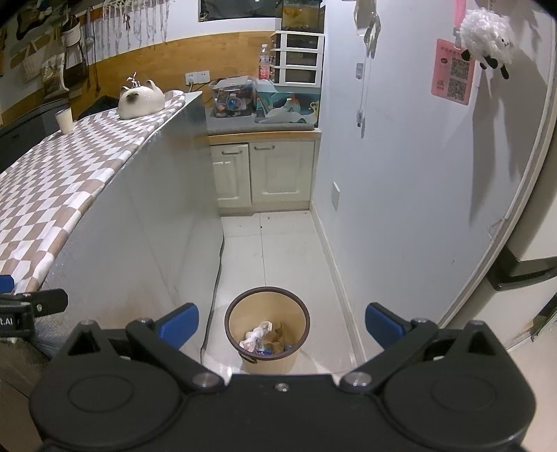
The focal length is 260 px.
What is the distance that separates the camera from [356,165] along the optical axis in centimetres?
83.5

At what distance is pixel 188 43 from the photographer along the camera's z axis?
125.8 cm

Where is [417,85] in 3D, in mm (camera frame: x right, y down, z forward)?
(283, -332, 426)

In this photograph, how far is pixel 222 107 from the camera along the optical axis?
1299 millimetres

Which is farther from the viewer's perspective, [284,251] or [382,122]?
[284,251]

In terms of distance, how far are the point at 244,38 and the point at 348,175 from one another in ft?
4.126

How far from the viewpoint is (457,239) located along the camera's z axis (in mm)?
384

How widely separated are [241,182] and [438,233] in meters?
1.121

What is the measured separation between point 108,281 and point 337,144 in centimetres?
95.4

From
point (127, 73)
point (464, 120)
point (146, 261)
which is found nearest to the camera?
point (464, 120)

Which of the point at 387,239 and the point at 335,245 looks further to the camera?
the point at 335,245

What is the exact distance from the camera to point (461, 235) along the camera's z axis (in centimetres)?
37.2

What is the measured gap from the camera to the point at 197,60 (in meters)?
1.351

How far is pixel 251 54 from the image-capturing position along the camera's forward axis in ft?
4.531

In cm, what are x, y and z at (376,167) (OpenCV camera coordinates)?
(26.3, -21.2, 69.3)

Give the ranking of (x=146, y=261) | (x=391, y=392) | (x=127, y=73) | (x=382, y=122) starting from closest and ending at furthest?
(x=391, y=392), (x=146, y=261), (x=382, y=122), (x=127, y=73)

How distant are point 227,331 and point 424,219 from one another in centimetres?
58.0

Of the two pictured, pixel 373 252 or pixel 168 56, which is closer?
pixel 373 252

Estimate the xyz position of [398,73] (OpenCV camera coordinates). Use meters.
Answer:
(0.274, -0.406, 0.486)

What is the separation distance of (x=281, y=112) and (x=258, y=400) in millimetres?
1333

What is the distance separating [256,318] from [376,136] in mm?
706

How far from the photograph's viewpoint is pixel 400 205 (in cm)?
58.3

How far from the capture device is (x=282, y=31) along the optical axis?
2.971 feet
